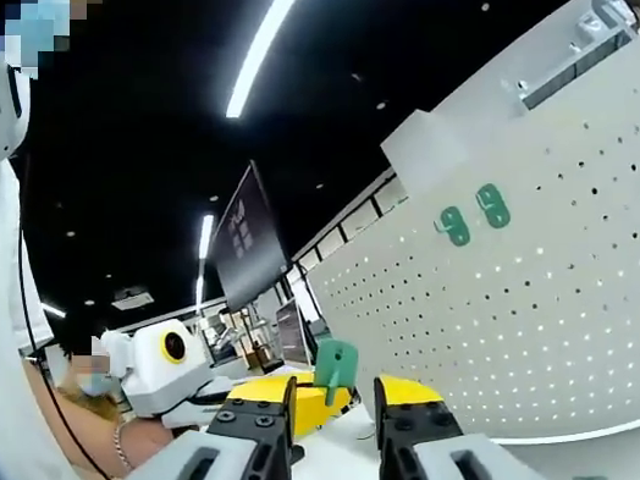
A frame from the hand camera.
So how far away from us is the spot at pixel <187, 290> in this picture in meters? Leave out the unit.
Answer: 5.06
Compare the depth of the spot at pixel <408, 172> and the spot at pixel <356, 423>. Which is farther?
Answer: spot at pixel <408, 172>
Determine whether the spot at pixel <468, 363> is positioned at a distance of less than 0.1 metres from the camera. Yes or no?
Answer: No.
Can you tell how far the spot at pixel <414, 134> is from the camera in meters? Leave out the unit.
Answer: 2.67
Any idea how far the spot at pixel <315, 40> is from the spot at pixel <468, 363> in meters? Leave out the unit.
Answer: 2.34
What's the distance from my viewpoint to the spot at pixel <315, 40> in meters? Leave out the unit.
Answer: 1.69
